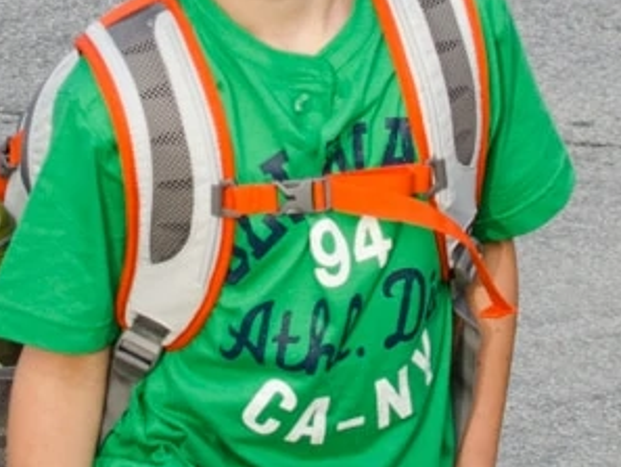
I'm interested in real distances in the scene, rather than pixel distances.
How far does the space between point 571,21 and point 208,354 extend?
887 cm

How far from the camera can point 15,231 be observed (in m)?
5.22

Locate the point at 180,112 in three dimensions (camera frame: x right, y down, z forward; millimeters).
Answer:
(-137, -128, 5062)

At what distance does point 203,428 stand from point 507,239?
64 cm

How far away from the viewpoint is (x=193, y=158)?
16.6ft

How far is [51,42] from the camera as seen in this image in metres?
13.3

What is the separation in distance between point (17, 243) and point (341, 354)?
400mm

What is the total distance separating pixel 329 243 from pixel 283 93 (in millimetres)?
172

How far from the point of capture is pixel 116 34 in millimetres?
5124

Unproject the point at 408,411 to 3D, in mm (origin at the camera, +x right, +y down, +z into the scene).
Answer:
(112, 202, 5476)

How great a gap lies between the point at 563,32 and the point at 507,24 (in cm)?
844

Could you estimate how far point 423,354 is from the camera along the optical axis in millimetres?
5490

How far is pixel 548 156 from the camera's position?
5760mm

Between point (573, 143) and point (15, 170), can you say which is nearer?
point (15, 170)

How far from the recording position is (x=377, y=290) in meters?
5.31

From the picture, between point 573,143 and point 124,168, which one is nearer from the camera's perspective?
point 124,168

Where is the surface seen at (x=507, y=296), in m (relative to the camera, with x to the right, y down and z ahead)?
(0.24, 0.08, 5.84)

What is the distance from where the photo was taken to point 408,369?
5.44m

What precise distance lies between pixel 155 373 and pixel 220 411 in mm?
109

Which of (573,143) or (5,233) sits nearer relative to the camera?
(5,233)

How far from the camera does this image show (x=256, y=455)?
5.34 meters
